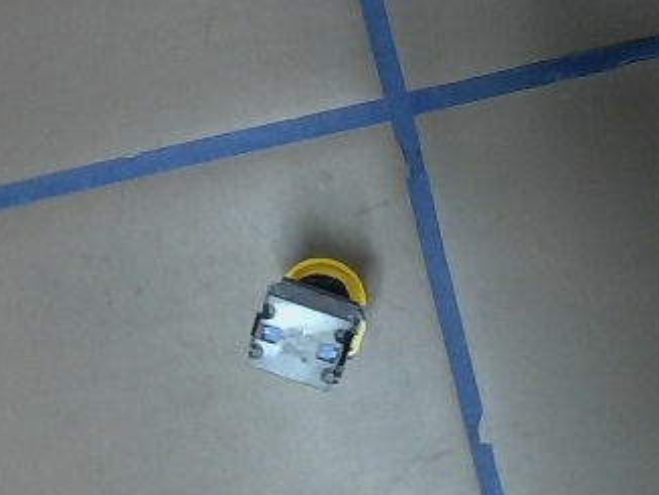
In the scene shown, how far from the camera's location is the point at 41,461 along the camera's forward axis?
1.490ft

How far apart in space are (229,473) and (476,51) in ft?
0.74

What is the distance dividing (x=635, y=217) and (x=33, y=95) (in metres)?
0.27

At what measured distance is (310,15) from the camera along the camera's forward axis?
1.347 ft

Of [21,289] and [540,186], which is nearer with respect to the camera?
[540,186]

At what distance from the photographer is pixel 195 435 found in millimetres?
445

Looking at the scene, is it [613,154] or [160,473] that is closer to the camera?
[613,154]

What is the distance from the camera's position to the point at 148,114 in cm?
42.4

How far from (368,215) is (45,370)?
0.541 ft

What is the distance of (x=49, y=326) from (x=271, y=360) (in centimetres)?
13.7

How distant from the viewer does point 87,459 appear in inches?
17.78

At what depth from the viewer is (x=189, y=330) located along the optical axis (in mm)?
437

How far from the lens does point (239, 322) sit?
43.4cm

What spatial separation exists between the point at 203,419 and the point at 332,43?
181 mm

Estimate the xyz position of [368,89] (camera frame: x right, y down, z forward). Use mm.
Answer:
(18, -68, 413)

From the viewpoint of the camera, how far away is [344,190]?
0.42 m

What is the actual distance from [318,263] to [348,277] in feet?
0.05

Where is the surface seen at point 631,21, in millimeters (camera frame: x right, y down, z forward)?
(130, -98, 397)

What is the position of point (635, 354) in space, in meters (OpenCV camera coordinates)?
(0.141, 0.049, 0.418)

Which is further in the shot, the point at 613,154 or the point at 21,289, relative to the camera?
the point at 21,289

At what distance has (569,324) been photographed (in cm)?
41.9
